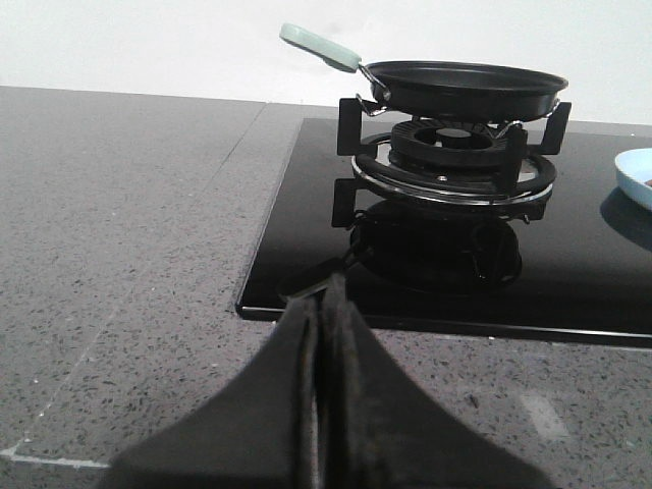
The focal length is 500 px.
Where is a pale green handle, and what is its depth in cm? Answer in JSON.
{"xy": [336, 55], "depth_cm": 36.7}
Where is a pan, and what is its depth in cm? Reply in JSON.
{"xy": [465, 99], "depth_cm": 35.1}
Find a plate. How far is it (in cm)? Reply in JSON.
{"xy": [635, 162], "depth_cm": 45.0}
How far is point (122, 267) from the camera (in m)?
0.289
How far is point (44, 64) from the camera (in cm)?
70.4
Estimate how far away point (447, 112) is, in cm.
36.1
